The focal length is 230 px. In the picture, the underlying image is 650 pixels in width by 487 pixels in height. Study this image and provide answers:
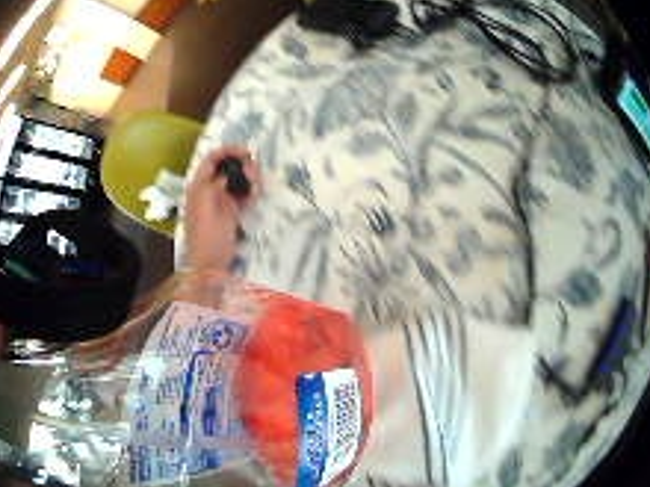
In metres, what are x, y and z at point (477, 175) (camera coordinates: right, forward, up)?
(0.137, 0.181, 0.058)

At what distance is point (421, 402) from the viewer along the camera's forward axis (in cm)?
15.8

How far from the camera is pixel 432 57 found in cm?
20.1

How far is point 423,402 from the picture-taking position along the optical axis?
0.516 ft

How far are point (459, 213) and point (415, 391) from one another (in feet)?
0.494

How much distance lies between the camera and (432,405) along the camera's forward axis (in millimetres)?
153

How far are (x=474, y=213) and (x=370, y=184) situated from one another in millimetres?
102

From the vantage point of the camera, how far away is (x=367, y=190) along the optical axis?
0.759ft

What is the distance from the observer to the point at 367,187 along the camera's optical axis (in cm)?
23.1

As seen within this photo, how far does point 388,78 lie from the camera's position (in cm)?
22.7

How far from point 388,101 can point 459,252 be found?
0.562 ft

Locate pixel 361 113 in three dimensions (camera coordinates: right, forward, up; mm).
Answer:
(47, 238, 145)

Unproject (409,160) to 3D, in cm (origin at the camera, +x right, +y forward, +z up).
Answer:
(8.5, 21.5, 7.9)

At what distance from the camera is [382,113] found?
0.228 metres

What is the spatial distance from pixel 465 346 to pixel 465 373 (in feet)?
0.070

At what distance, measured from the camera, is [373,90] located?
234mm
